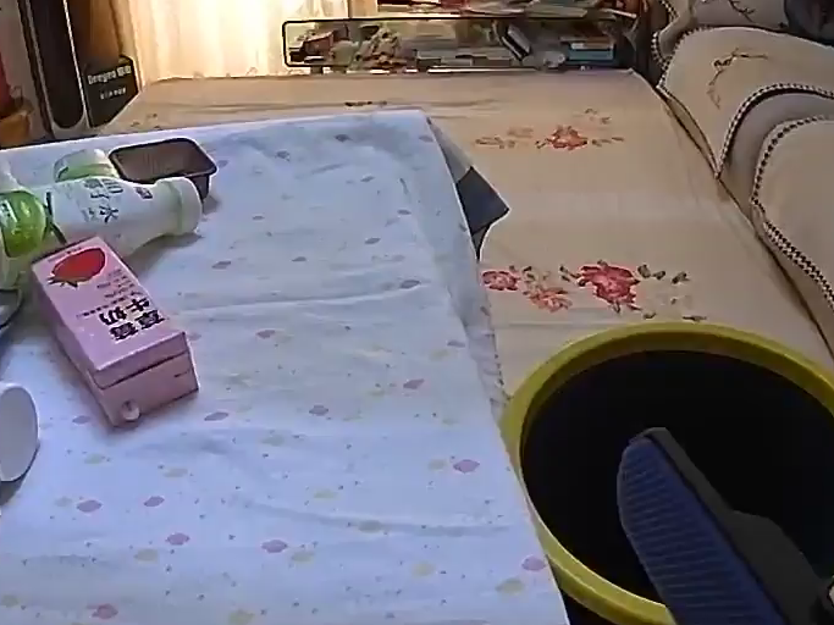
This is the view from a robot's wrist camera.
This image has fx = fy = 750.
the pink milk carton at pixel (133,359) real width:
5.0 cm
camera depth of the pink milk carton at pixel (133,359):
34.7 cm
